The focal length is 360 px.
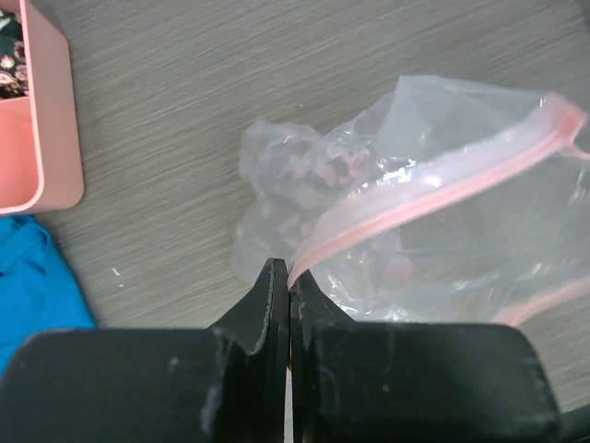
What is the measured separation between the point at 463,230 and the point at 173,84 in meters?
0.378

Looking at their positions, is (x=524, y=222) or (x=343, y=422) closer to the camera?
(x=343, y=422)

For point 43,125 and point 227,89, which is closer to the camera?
point 43,125

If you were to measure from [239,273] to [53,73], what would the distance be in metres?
0.301

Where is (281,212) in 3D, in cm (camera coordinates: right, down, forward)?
(-1.6, -1.2, 41.7)

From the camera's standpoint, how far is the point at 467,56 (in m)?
0.422

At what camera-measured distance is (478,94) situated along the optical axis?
16.46 inches

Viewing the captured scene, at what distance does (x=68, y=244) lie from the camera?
17.01 inches

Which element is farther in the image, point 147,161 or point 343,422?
point 147,161

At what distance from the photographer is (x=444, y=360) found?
0.032 metres

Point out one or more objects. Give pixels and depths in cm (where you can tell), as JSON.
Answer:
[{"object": "zipper strip", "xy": [435, 198]}, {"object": "bag", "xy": [396, 250], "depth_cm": 38.3}]

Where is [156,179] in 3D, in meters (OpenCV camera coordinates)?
(-0.167, -0.052, 0.431)

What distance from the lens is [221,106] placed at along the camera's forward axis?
1.414ft

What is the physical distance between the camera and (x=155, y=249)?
428 millimetres

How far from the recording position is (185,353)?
3.3cm

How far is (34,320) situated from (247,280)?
0.247m

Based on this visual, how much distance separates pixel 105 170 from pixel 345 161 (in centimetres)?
28.6

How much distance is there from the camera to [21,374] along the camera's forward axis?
1.24 inches
